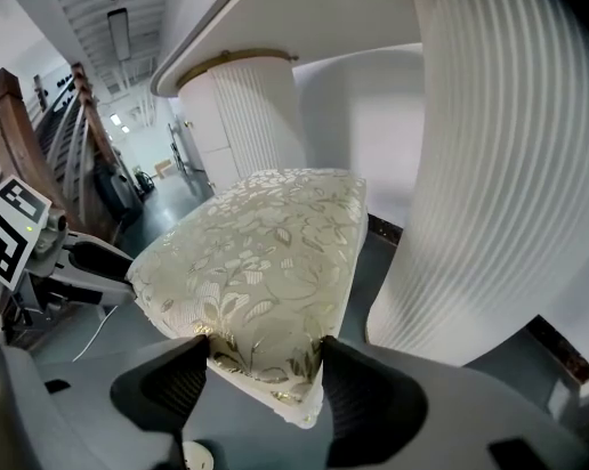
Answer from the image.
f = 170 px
[request] what's the real distance the point at 140,246 to the point at 412,139
In millimetres, please. Digits only.
[reply] 1655
[request] Distance of the point at 176,280 from the lens (millimetres)? Digits only.
[reply] 106
[request] Does the point at 419,246 sit beyond the 500 mm mark from the camera?
[reply] No
[request] Taking 1000 mm as the threshold, is the point at 277,155 beyond it from the camera?
[reply] No
[request] How much is the distance from the point at 317,312 to the point at 277,155 (millimetres)? Digits only.
[reply] 503
[request] Would you say the point at 412,139 or the point at 121,209 is farther from the camera?
[reply] point at 121,209
[request] What's the z-distance of the point at 317,312 from the camera (millimetres)? Digits only.
[reply] 93
[request] Not the pixel distance, the real one: how far is the point at 419,246 from the point at 121,209 (millimetres)? Digits only.
[reply] 2213
